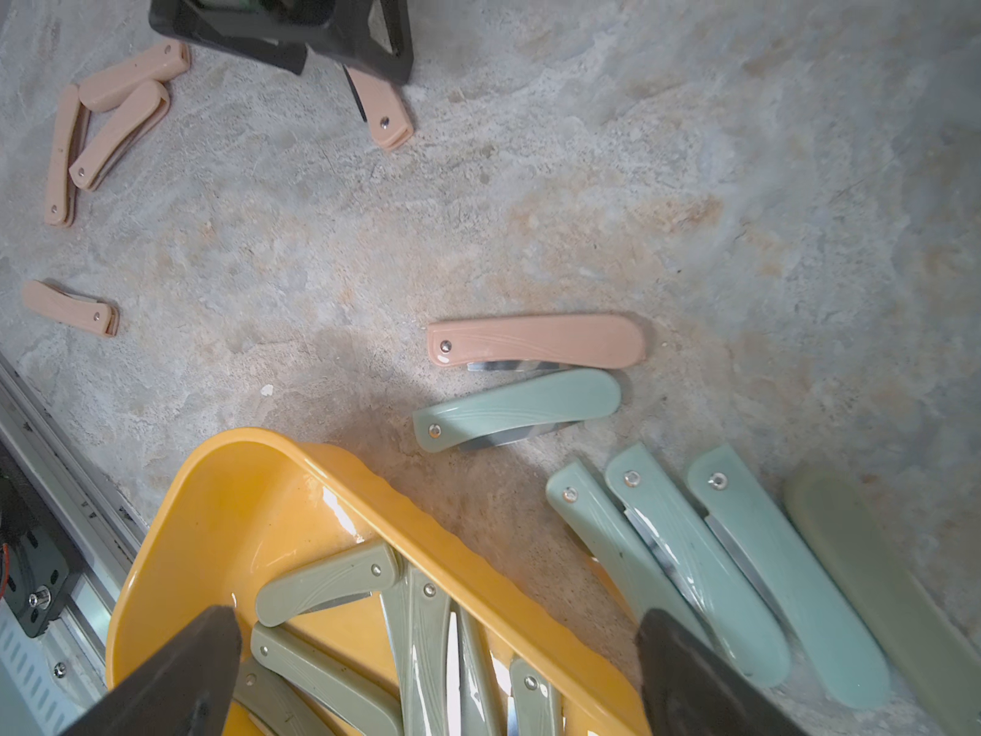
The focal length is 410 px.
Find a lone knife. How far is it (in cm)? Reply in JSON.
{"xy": [68, 308], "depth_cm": 31.5}
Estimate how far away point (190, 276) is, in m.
0.286
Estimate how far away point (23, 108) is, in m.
0.362
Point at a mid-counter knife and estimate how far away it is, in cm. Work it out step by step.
Pixel: (536, 341)
Endpoints: (427, 342), (646, 341)
Apparent span = √((646 − 427)² + (342 − 341)²) = 219 px
True span ≈ 10.2 cm
Depth = focal length × true span / apparent span = 410 × 10.2 / 219 = 19.1 cm
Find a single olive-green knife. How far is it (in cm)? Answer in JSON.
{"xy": [905, 606], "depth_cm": 14.7}
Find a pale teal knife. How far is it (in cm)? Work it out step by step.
Pixel: (518, 408)
Endpoints: (416, 438), (618, 384)
Apparent span = √((618 − 416)² + (438 − 384)²) = 209 px
True span ≈ 9.9 cm
Depth = focal length × true span / apparent span = 410 × 9.9 / 209 = 19.4 cm
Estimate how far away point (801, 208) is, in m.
0.169
